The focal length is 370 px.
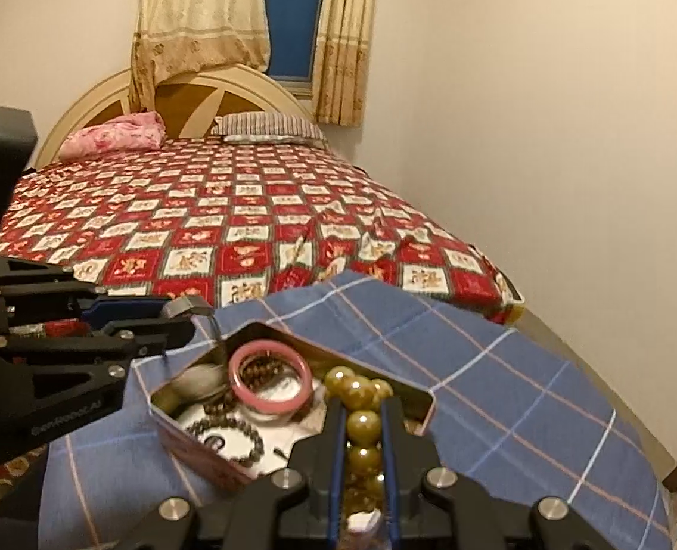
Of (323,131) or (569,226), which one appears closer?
(569,226)

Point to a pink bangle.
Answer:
(268,381)

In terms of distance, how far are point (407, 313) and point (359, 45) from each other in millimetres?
2217

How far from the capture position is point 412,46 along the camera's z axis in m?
2.191

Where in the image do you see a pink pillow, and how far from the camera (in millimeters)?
(115,139), 1543 millimeters

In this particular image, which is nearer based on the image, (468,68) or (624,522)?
(624,522)

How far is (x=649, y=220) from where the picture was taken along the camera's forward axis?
0.930 meters

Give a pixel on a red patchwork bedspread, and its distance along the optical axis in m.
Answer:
[226, 232], 0.660 m

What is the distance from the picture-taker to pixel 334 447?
0.086 metres

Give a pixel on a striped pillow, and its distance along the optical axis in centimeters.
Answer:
(268, 125), 192.1 centimeters

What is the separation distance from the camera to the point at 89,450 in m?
0.225

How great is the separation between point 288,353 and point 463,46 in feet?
7.264

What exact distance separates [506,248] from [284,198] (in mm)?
1215

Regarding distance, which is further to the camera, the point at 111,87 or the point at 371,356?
the point at 111,87

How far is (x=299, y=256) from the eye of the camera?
593 millimetres

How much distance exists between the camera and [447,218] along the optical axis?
215.4 cm

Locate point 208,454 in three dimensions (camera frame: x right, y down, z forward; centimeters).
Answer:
(-9.3, 12.3, 22.2)

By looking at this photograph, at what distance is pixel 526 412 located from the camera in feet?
1.096

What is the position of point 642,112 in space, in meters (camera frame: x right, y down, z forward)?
(1.084, -0.643, 0.889)

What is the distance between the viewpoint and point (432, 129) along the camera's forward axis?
86.92 inches

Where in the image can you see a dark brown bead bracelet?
(230, 433)

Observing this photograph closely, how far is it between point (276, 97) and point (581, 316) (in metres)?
2.070
